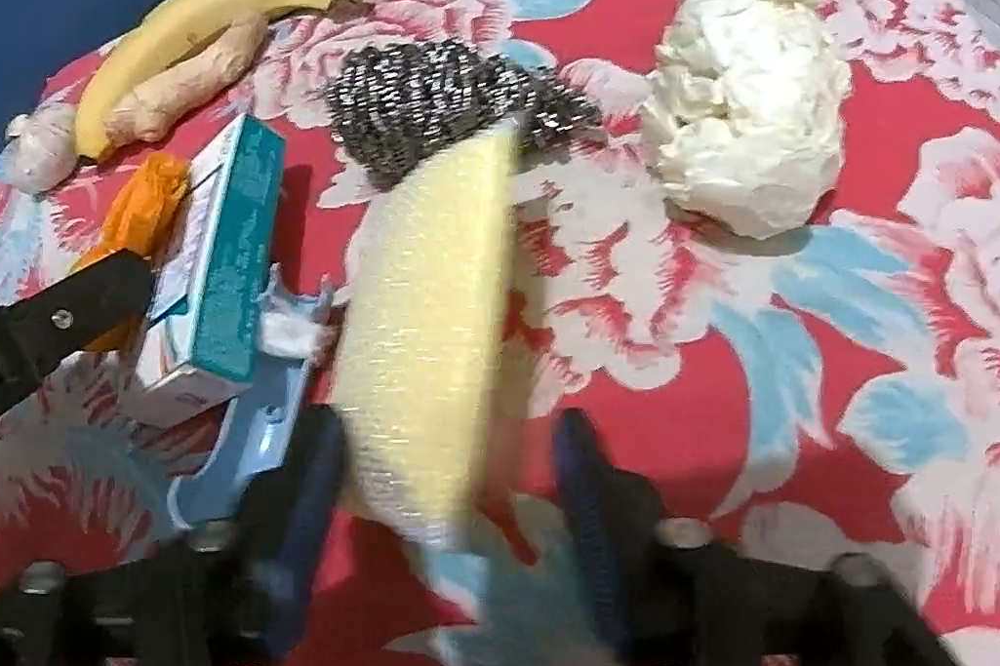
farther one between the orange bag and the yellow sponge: the orange bag
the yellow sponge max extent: 82 mm
